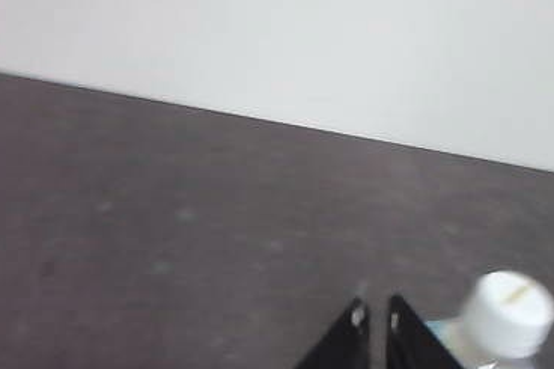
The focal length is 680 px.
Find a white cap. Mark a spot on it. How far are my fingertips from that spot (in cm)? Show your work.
Where the fingertips would meet: at (384, 319), depth ≈ 12.3 cm
White cap: at (509, 312), depth ≈ 25.8 cm
Forward = object depth − fingertip depth = 25.8 − 12.3 = 13.5 cm
Right of the fingertips ≈ 4.8 cm
Down from the fingertips ≈ 3.0 cm
Total distance = √(forward² + right² + down²) = √(13.5² + 4.8² + 3.0²) = 14.6 cm
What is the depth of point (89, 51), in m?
0.68
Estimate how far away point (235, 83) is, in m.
0.73
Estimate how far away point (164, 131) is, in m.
0.68
